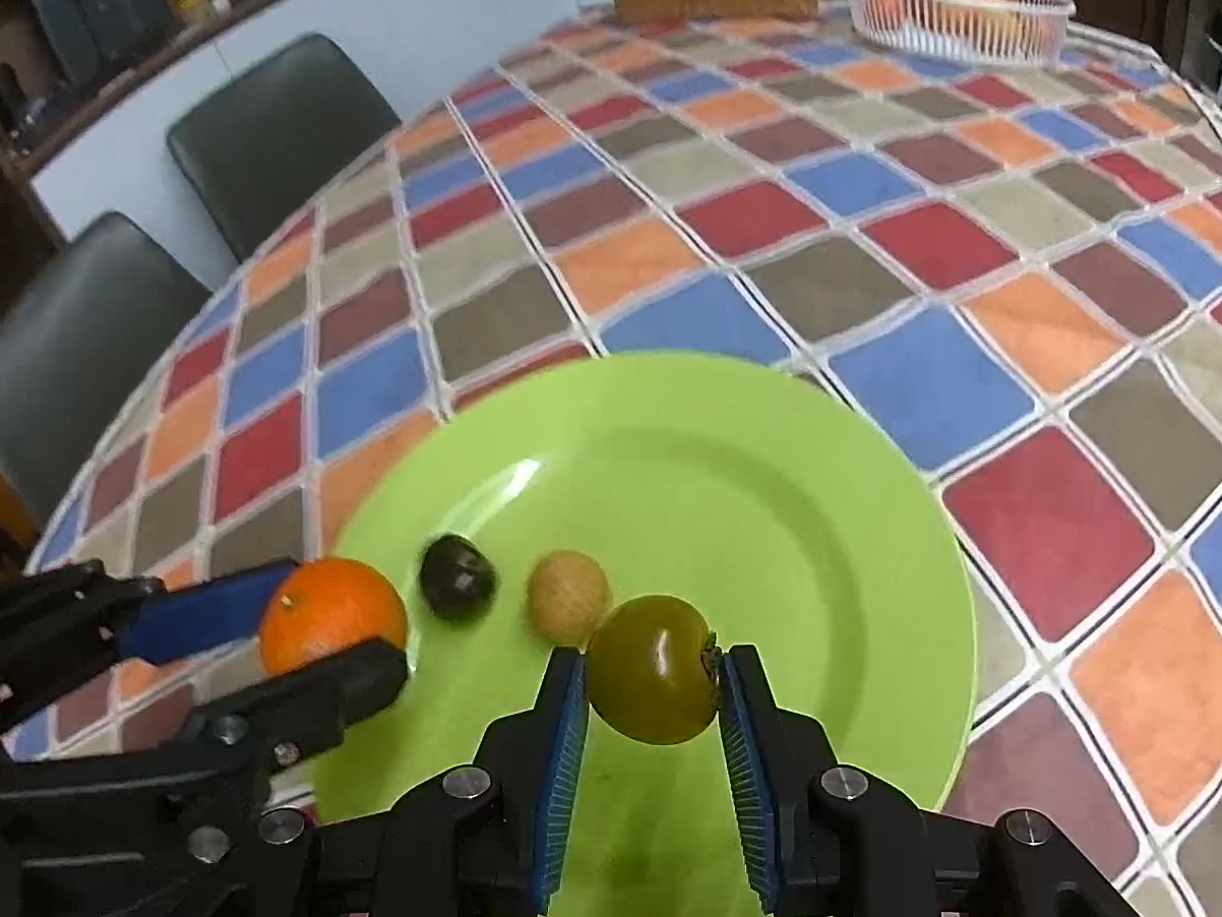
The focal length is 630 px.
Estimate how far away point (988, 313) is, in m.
0.252
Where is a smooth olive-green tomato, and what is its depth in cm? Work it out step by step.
Location: (652, 655)
Endpoints: (651, 595), (651, 743)
Size in pixels = 743 - 595 = 148 px
Physical size ≈ 2.9 cm
Distance = focal length · physical size / size in pixels = 630 · 2.9 / 148 = 12.3 cm
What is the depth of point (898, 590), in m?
0.175
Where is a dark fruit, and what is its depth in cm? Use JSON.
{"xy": [453, 576], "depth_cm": 19.6}
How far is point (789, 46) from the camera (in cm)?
50.3
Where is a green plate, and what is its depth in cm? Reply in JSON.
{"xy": [725, 485], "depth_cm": 21.7}
